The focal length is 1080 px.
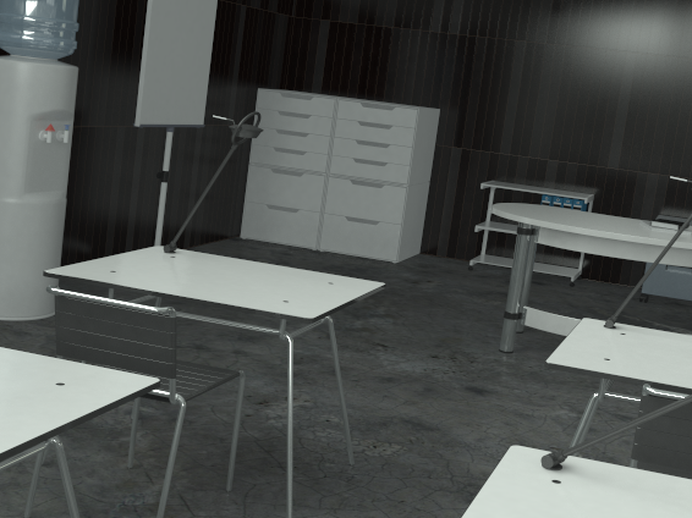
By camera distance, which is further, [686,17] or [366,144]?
[366,144]

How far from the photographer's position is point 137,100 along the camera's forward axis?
616 cm

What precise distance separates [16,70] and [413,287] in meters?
3.05

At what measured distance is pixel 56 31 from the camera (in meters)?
5.22

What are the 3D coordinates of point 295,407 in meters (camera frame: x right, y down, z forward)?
(-0.20, 0.60, 4.48)

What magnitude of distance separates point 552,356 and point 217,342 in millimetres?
2651

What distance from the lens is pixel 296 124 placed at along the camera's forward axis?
8.23m

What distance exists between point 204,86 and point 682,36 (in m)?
3.54

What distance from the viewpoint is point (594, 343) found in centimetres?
320

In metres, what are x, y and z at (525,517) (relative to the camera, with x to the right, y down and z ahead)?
(0.31, 0.44, 1.87)

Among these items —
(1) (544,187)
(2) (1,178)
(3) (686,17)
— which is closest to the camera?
(2) (1,178)

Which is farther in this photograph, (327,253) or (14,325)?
(327,253)

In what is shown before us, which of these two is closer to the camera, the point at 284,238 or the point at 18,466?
the point at 18,466

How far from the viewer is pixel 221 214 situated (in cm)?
823

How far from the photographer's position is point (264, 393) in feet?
15.2

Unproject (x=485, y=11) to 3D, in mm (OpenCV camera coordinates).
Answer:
(1075, -1909, 8221)

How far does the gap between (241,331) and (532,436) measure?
1.82 meters

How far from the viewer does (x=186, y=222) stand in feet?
12.9

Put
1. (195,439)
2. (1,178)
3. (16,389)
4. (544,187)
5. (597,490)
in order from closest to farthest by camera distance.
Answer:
1. (597,490)
2. (16,389)
3. (195,439)
4. (1,178)
5. (544,187)

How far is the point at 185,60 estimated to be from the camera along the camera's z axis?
6456 mm

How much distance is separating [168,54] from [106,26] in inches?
16.0

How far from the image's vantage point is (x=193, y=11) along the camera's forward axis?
21.1ft

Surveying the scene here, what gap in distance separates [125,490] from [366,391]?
1496mm
